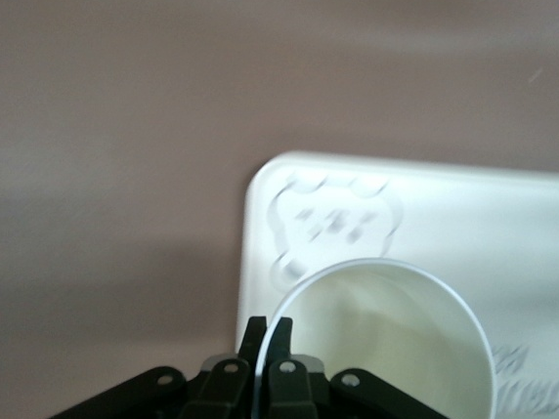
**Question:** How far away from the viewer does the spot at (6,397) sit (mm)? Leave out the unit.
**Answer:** 272

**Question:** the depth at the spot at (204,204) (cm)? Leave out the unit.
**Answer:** 28.7

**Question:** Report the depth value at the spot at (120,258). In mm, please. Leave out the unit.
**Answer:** 281

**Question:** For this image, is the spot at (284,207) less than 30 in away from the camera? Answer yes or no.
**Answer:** Yes

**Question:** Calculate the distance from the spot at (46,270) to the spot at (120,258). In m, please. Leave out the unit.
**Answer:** 0.051

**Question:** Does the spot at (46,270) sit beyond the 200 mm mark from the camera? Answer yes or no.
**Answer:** Yes

